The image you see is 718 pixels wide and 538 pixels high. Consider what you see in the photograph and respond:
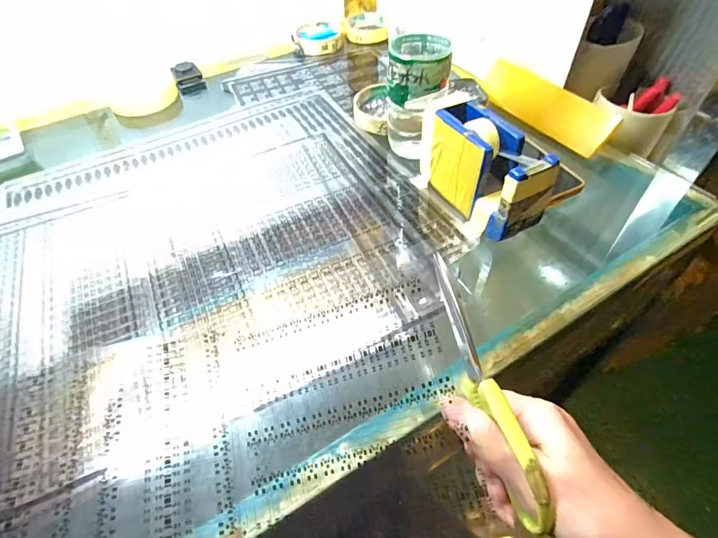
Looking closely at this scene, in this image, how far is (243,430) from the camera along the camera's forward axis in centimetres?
26.8

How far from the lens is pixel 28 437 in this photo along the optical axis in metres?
0.27

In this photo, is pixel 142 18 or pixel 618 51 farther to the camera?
pixel 142 18

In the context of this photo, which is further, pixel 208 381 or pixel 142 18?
pixel 142 18

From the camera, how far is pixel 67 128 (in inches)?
23.12

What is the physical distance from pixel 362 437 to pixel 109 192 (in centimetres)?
38.9

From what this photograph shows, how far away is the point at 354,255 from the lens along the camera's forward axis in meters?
0.37

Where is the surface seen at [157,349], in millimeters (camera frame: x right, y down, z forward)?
(-145, 58, 292)

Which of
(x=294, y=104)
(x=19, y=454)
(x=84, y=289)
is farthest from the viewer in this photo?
(x=294, y=104)

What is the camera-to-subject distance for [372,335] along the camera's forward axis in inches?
12.48

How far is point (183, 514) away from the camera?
0.786 feet

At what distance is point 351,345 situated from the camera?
31.2 cm

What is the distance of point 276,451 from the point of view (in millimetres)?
264

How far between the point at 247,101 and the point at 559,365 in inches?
28.66

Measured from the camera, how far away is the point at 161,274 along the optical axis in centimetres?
36.8

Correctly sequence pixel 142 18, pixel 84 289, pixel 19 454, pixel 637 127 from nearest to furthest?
1. pixel 19 454
2. pixel 84 289
3. pixel 637 127
4. pixel 142 18

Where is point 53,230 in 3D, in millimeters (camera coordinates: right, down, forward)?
(-312, -39, 416)

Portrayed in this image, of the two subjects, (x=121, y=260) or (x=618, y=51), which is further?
(x=618, y=51)

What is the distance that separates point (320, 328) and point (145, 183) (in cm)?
29.4

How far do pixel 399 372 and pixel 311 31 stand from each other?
0.64 metres

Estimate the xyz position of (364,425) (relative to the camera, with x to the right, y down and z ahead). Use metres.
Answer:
(0.004, 0.109, 0.284)

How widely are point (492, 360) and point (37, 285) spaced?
400 mm

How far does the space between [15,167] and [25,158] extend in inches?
0.66
